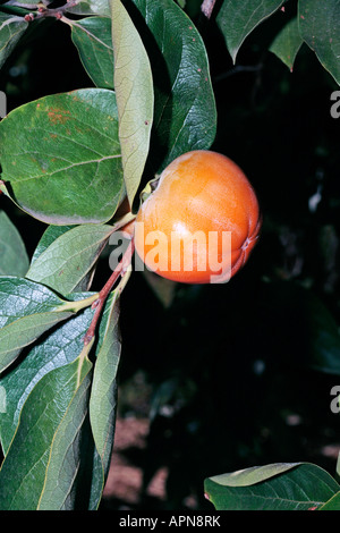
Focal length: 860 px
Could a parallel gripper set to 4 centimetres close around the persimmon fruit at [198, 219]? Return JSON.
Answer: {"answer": false}
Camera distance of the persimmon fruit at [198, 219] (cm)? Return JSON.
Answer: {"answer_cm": 44.3}
